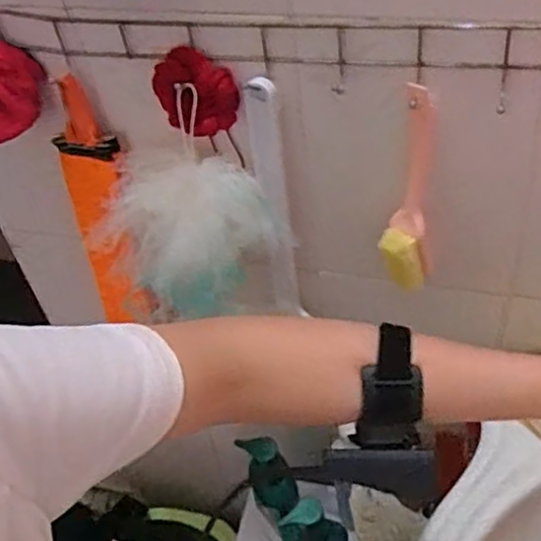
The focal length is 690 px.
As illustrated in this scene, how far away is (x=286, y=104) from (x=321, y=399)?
0.897 ft

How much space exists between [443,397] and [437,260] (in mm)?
255

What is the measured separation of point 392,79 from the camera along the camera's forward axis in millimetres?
546

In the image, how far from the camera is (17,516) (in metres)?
0.292

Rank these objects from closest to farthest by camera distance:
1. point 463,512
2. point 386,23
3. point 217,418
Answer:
point 217,418 < point 386,23 < point 463,512

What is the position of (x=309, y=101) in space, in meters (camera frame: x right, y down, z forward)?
(0.034, -0.143, 0.572)

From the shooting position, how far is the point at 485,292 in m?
0.681

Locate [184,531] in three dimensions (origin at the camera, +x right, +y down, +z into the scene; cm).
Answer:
(-15.0, 45.9, 126.7)

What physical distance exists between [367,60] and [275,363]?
0.264 m

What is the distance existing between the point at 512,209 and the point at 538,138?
0.080 m

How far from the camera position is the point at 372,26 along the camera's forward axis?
0.510m

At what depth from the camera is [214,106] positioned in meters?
0.585

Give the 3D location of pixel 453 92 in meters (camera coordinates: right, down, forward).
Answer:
(0.143, -0.140, 0.524)

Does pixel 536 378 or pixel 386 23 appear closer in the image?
pixel 536 378

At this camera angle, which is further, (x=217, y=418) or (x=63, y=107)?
(x=63, y=107)

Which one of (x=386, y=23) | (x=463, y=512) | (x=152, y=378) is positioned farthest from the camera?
(x=463, y=512)

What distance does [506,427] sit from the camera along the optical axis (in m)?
0.677

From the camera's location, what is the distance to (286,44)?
53.8 centimetres

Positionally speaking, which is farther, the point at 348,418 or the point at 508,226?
the point at 508,226

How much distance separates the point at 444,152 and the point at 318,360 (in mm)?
242

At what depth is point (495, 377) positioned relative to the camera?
42.3cm

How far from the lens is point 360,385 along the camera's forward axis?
1.348 feet

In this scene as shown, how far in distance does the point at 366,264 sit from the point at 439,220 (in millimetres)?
110
